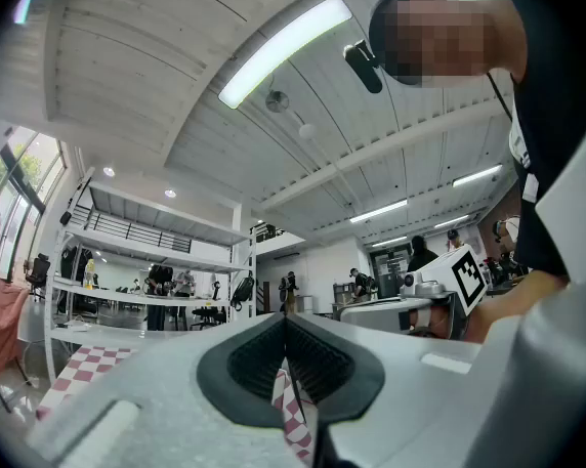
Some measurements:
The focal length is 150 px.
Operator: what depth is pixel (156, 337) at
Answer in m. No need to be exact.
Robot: around 1.04 meters
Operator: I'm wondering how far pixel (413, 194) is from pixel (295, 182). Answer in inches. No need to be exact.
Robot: around 119 inches
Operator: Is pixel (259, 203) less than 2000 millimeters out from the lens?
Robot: no
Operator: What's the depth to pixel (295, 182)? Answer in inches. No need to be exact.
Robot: around 113 inches
